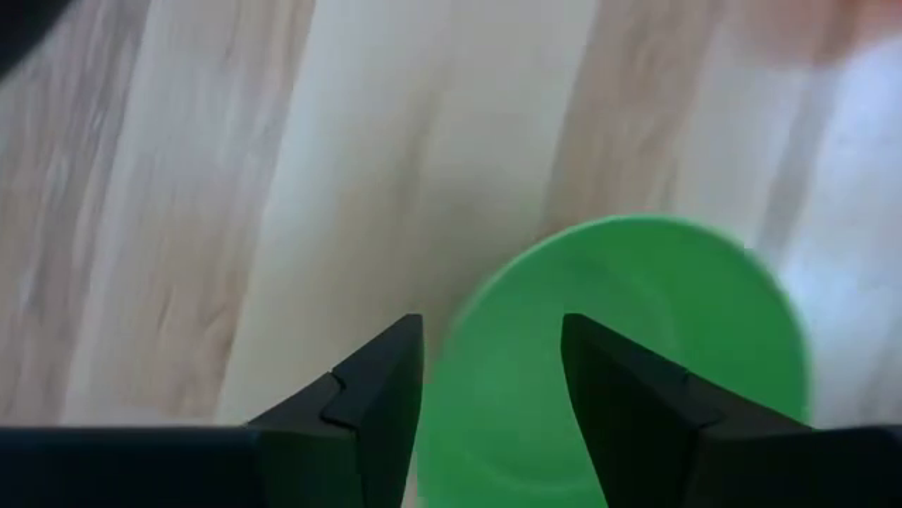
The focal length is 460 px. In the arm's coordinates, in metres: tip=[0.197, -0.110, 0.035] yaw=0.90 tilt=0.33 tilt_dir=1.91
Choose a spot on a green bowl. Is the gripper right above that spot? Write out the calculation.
Green bowl: at (650, 274)
Where the gripper would land: (459, 304)
Error right in the image: about 0.063 m
Error up in the image: about 0.011 m
Image right, in the arm's axes = (cos(yaw), sin(yaw)) = (cos(0.90), sin(0.90)) = (0.622, 0.783)
Image up, in the arm's axes = (-sin(yaw), cos(yaw)) = (-0.783, 0.622)
Move = error right * image right + error up * image up = 0.063 * (0.622, 0.783) + 0.011 * (-0.783, 0.622) = (0.031, 0.056) m
Target = tip + move = (0.197, -0.110) + (0.031, 0.056) = (0.228, -0.054) m
Length of the move = sqrt(0.031^2 + 0.056^2) = 0.064 m
Lined up (within 0.02 m)? 0.064 >= 0.02, so no
